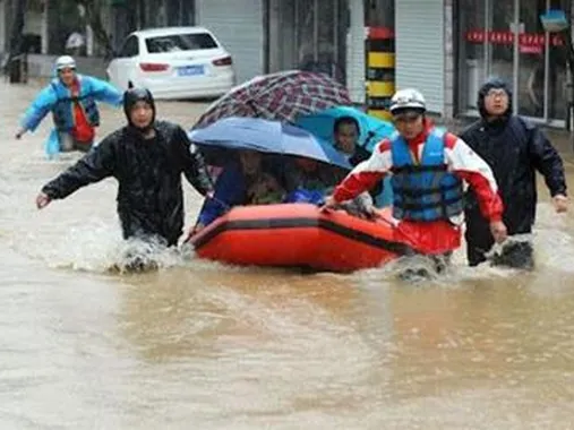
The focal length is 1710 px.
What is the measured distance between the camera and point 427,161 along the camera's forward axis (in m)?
10.2

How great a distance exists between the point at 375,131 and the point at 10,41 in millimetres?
31494

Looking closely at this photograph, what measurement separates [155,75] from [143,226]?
62.1 ft

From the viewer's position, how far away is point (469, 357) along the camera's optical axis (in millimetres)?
8552

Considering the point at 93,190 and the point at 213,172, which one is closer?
the point at 213,172

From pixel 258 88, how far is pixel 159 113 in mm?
15637

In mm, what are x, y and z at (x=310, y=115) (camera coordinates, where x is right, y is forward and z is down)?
(167, 12061, -697)

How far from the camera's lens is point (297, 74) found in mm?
12375

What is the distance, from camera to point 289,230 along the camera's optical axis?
10.9 m

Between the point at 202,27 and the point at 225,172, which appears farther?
the point at 202,27

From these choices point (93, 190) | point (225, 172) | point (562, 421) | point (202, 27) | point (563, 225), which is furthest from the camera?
point (202, 27)

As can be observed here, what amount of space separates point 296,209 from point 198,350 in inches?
91.6

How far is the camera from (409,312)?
982 cm

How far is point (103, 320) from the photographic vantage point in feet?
31.7

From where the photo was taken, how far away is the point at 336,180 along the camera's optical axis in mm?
11559

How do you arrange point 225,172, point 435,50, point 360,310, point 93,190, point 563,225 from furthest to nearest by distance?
point 435,50
point 93,190
point 563,225
point 225,172
point 360,310

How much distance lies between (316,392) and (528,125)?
3.50 m

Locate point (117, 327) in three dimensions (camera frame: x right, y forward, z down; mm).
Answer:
(-936, 9465, 621)

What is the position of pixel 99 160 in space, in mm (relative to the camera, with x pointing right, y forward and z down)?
(-1229, 11235, -359)

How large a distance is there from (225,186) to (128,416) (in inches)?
178

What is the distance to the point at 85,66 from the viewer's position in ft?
128

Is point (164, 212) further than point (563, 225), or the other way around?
point (563, 225)

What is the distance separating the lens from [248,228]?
11027 millimetres
